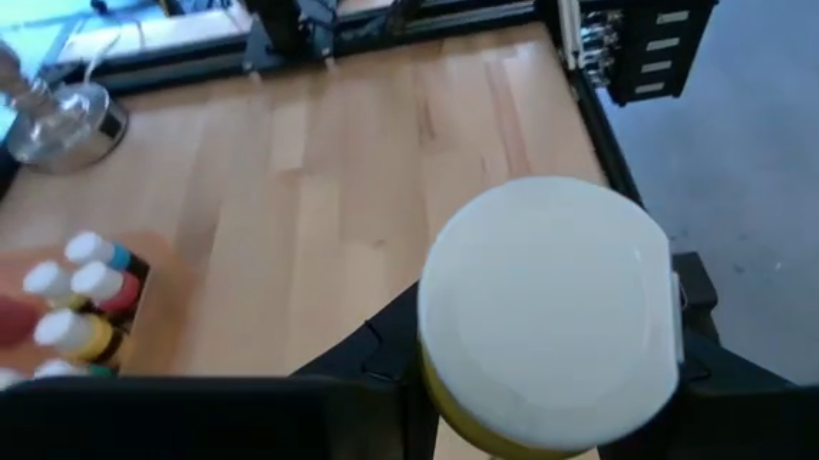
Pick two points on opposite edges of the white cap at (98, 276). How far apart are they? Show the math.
True size ≈ 2.6 cm
Edges: (89, 296), (104, 266)
Apparent size = sqrt((104 - 89)^2 + (296 - 266)^2) = 34 px
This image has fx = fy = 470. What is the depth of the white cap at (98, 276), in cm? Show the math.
Distance = focal length * true size / apparent size = 470 * 2.6 / 34 = 35.9 cm
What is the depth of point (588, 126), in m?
0.54
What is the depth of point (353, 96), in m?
0.61
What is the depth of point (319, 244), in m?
0.49
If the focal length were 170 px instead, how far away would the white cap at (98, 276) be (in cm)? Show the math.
Distance = focal length * true size / apparent size = 170 * 2.6 / 34 = 13.0 cm
